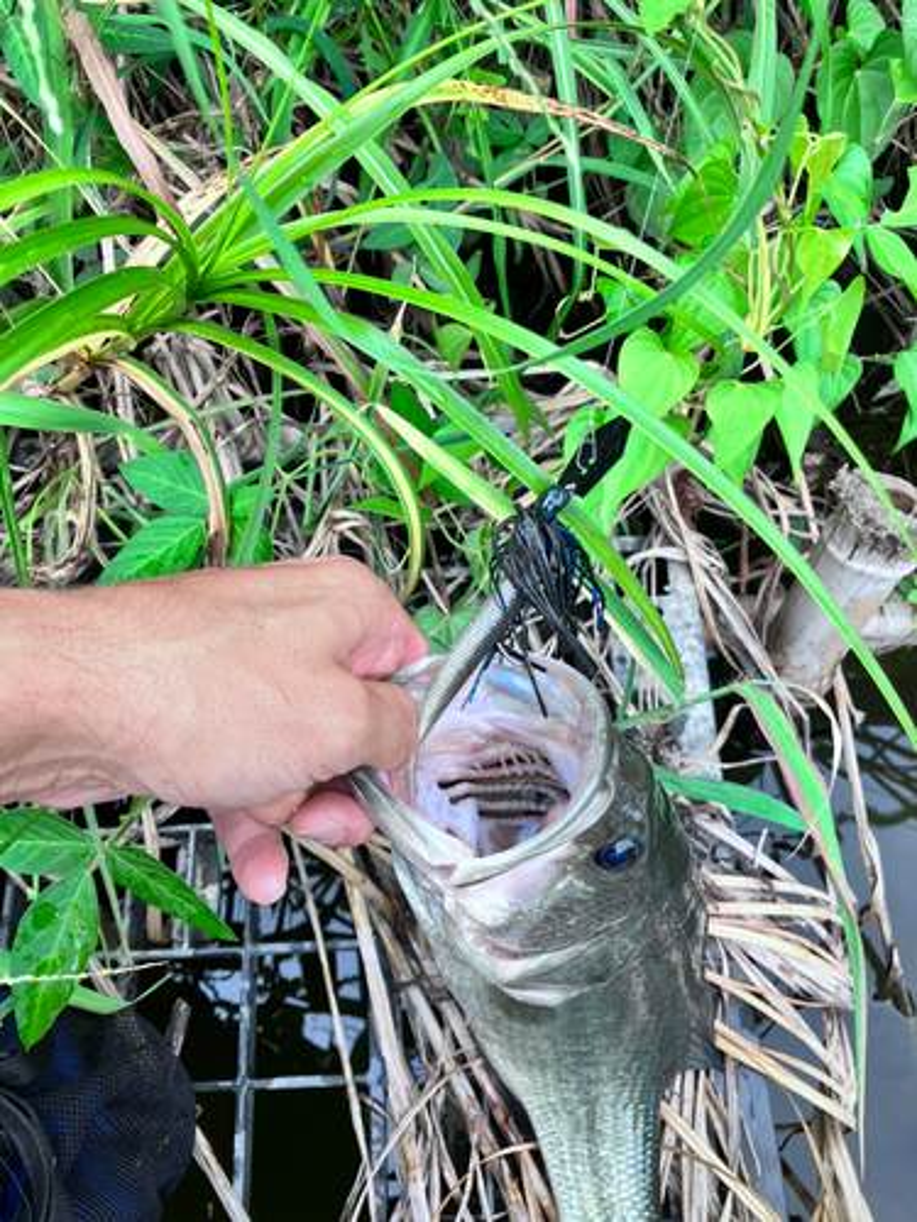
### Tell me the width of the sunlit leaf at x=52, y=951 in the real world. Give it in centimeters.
3.0 cm

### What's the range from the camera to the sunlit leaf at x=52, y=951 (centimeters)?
55.7 cm

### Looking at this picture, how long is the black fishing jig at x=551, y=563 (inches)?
4.1 in

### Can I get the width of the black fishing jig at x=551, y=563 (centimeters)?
3.8 cm

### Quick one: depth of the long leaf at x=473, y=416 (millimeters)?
539 mm

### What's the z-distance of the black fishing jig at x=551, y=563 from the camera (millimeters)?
478 mm

